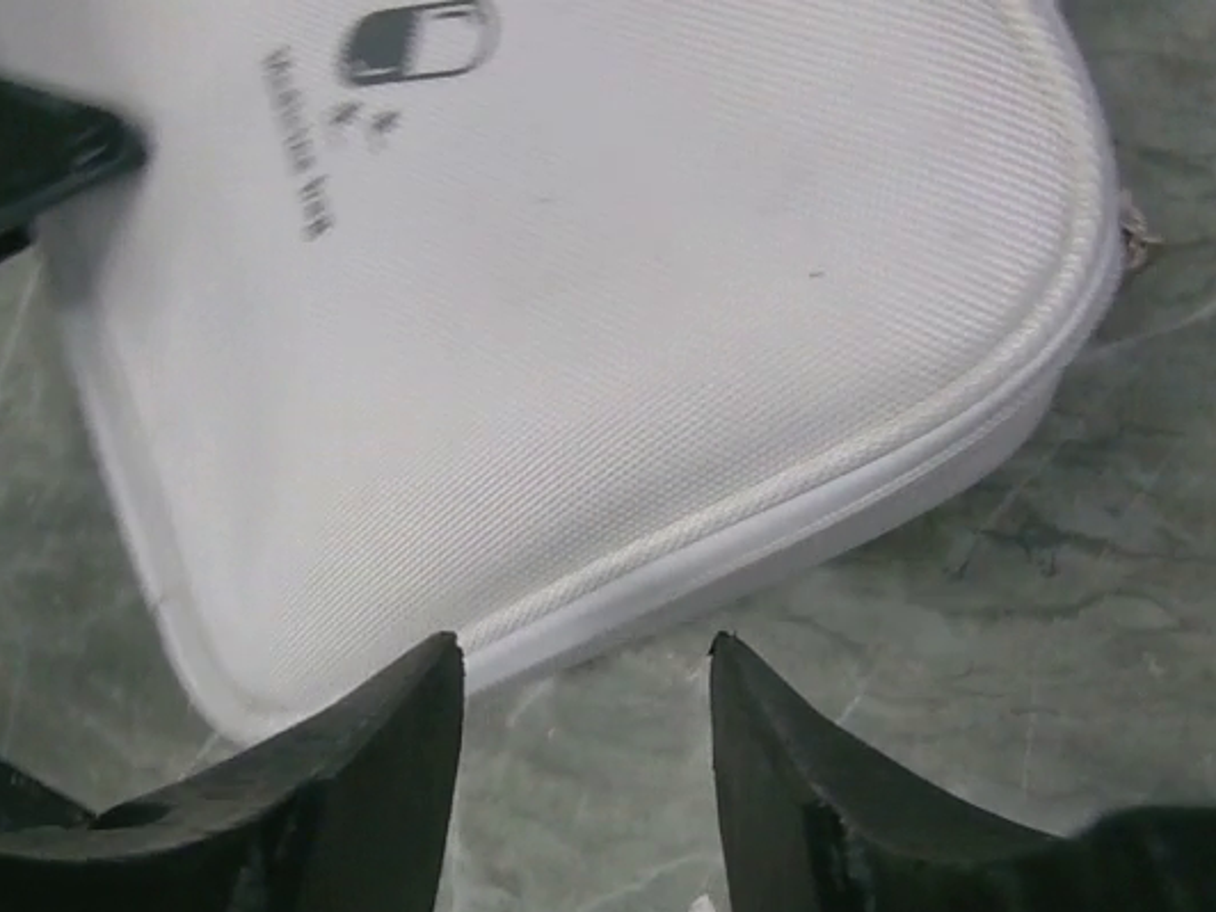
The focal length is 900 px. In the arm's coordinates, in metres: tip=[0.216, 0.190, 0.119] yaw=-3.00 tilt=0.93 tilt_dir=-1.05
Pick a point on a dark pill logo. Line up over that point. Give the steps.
Dark pill logo: pixel (440, 40)
Going straight down, the gripper lands at: (777, 598)
Offset right in the picture ≈ -0.045 m
Offset up in the picture ≈ 0.119 m
Picture right, in the arm's axes = (cos(yaw), sin(yaw)) = (cos(-3.00), sin(-3.00)) = (-0.990, -0.141)
Picture up, in the arm's axes = (-sin(yaw), cos(yaw)) = (0.141, -0.990)
Move = offset right · picture right + offset up · picture up = -0.045 · (-0.990, -0.141) + 0.119 · (0.141, -0.990) = (0.061, -0.111) m
Goal = tip + move = (0.216, 0.190) + (0.061, -0.111) = (0.277, 0.079) m
Length of the move = √(0.061² + (-0.111)²) = 0.127 m
Lined up before the move (within 0.02 m)? 0.127 ≥ 0.02, so no
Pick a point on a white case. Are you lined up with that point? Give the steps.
White case: pixel (524, 325)
Going straight down, the gripper lands at: (777, 598)
Offset right in the picture ≈ -0.022 m
Offset up in the picture ≈ 0.059 m
Picture right, in the arm's axes = (cos(yaw), sin(yaw)) = (cos(-3.00), sin(-3.00)) = (-0.990, -0.141)
Picture up, in the arm's axes = (-sin(yaw), cos(yaw)) = (0.141, -0.990)
Move = offset right · picture right + offset up · picture up = -0.022 · (-0.990, -0.141) + 0.059 · (0.141, -0.990) = (0.030, -0.055) m
Goal = tip + move = (0.216, 0.190) + (0.030, -0.055) = (0.246, 0.135) m
Length of the move = √(0.030² + (-0.055)²) = 0.063 m
Lined up (within 0.02 m)? 0.063 ≥ 0.02, so no
